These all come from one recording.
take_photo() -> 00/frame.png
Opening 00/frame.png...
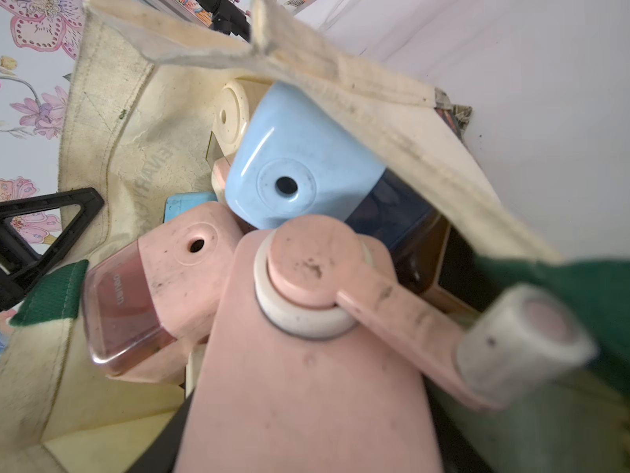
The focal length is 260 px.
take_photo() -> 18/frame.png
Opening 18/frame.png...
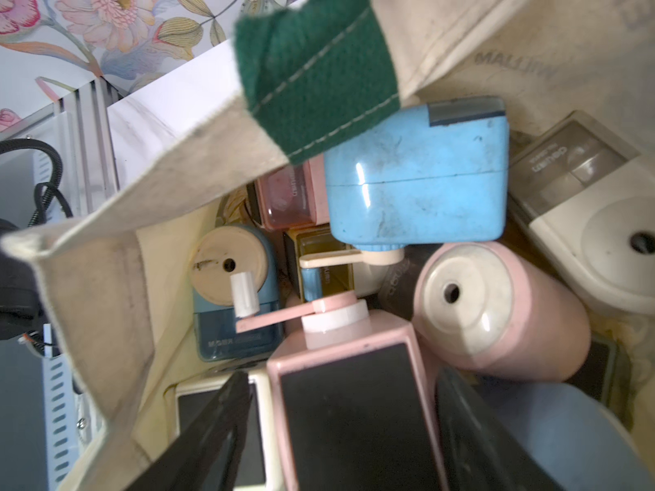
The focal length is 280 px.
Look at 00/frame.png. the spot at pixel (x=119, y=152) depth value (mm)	190
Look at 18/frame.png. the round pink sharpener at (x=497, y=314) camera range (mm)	106
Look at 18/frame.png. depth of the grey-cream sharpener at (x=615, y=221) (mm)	99
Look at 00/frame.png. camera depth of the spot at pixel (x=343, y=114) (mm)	68
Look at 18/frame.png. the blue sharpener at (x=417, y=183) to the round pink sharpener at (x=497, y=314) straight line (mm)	59
